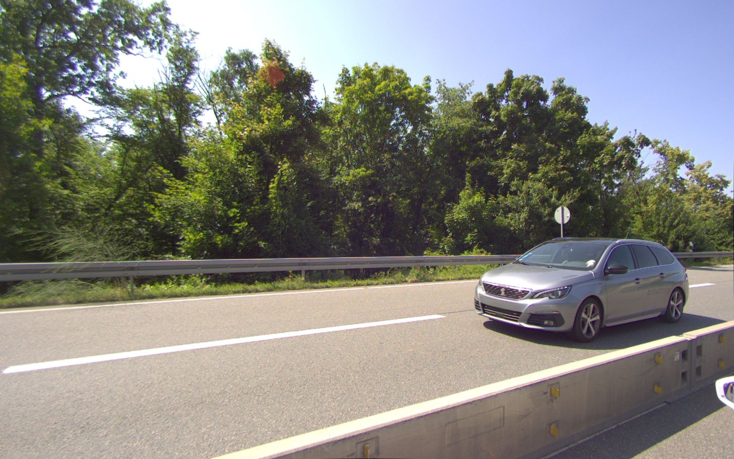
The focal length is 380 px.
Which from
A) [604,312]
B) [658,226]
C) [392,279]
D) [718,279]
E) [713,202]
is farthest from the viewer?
[713,202]

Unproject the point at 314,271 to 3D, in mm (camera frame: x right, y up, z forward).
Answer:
(-1910, -1303, 13084)

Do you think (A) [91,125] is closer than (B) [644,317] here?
No

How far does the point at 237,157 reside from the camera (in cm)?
1448

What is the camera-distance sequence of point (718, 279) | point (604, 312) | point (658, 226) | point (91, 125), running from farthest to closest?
1. point (658, 226)
2. point (91, 125)
3. point (718, 279)
4. point (604, 312)

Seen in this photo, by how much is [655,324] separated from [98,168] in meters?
29.1

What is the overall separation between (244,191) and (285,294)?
20.7 ft

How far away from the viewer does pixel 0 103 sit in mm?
11055

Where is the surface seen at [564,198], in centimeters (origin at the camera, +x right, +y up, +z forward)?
(1059, 176, 2045)

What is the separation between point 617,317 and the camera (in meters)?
5.86

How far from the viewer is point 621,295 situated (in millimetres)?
5840

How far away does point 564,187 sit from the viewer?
78.5 feet

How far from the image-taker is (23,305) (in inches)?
276

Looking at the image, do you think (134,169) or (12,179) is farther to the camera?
(134,169)

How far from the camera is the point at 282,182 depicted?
13.3 metres

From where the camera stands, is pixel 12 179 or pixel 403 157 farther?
pixel 403 157

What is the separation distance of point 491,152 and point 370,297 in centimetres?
2038

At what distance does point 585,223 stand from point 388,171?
505 inches

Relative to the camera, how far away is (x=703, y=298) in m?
9.04

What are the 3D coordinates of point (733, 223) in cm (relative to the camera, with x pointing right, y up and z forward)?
(3512, 81, 3630)

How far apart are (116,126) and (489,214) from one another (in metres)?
24.7

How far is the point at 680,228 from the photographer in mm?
28573

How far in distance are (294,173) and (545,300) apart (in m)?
12.7
